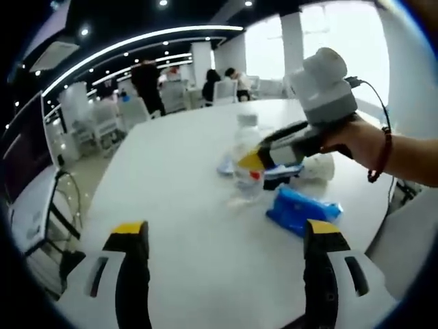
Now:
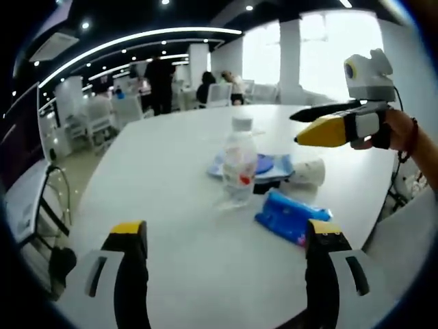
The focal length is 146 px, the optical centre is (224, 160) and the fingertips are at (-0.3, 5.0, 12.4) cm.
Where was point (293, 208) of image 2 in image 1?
[304, 204]
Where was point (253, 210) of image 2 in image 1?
[264, 206]
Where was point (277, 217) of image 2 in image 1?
[288, 213]
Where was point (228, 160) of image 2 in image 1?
[237, 157]
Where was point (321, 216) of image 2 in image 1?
[331, 211]
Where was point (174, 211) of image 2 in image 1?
[184, 209]
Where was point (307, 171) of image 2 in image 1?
[316, 166]
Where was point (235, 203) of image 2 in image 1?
[246, 199]
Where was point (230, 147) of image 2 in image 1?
[238, 144]
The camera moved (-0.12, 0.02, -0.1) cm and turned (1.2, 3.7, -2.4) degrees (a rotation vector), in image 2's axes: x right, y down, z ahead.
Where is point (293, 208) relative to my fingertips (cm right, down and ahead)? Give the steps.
Match in image 1: (304, 204)
Lens distortion: too large to triangulate
Depth by eye ≈ 22.4 cm
Right of the camera ≈ 12.1 cm
Down from the camera ≈ 8.4 cm
Offset = (right, down, depth) - fingertips = (12.1, 8.4, 22.4) - (-0.3, 5.0, 12.4) = (12.4, 3.4, 10.0) cm
Would the fingertips close on that exact spot? no
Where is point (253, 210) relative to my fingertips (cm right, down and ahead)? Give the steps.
Match in image 1: (264, 206)
Lens distortion: small
With the camera's turn undone = (264, 206) rotated by (-1.2, -3.7, 2.4) degrees = (252, 210)
Shift in x = 252 - 253 = -1 px, too small to triangulate
Depth by eye ≈ 27.2 cm
Right of the camera ≈ 5.7 cm
Down from the camera ≈ 9.9 cm
Offset = (right, down, depth) - fingertips = (5.7, 9.9, 27.2) - (-0.3, 5.0, 12.4) = (6.0, 4.9, 14.8) cm
Would the fingertips close on that exact spot? no
